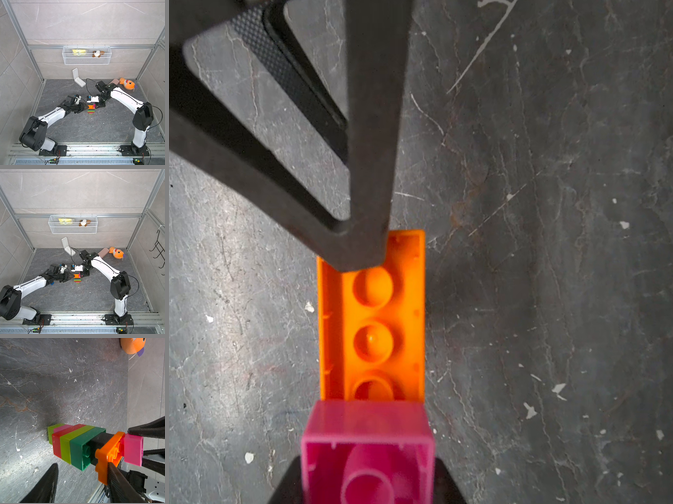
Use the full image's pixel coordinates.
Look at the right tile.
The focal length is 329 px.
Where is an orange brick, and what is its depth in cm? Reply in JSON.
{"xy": [378, 317], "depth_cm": 10.1}
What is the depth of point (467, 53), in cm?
21.5
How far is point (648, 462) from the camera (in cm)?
23.0
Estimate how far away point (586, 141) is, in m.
0.216
